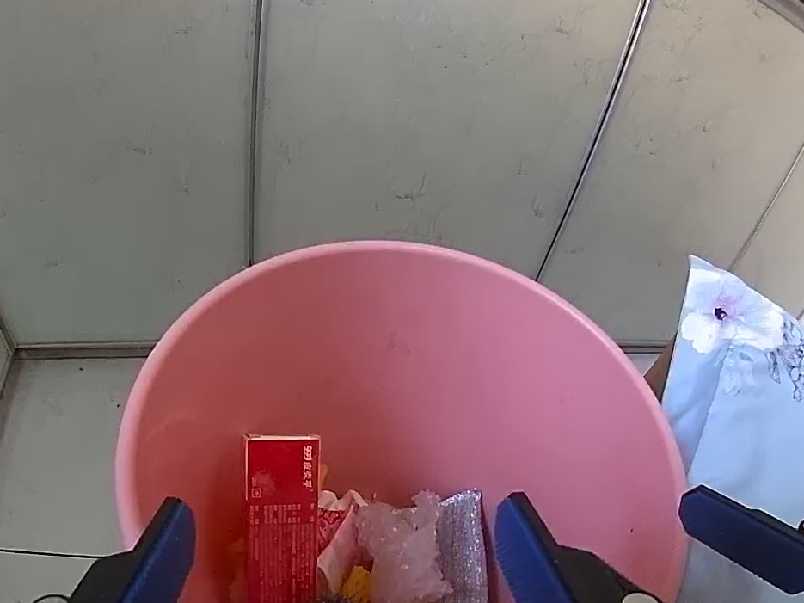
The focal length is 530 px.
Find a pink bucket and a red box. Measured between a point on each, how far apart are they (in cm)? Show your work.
Pink bucket: pixel (438, 335), depth ~ 28.4 cm
Red box: pixel (278, 542), depth ~ 26.5 cm
Offset in the image plane ~ 13.8 cm
Depth offset = 28.4 - 26.5 = 1.9 cm
Straight-line distance = sqrt(offset in the image plane**2 + depth offset**2) = sqrt(13.8**2 + 1.9**2) = 13.9 cm
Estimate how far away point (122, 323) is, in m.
0.689
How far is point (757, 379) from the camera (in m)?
0.239
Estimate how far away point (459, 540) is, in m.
0.321
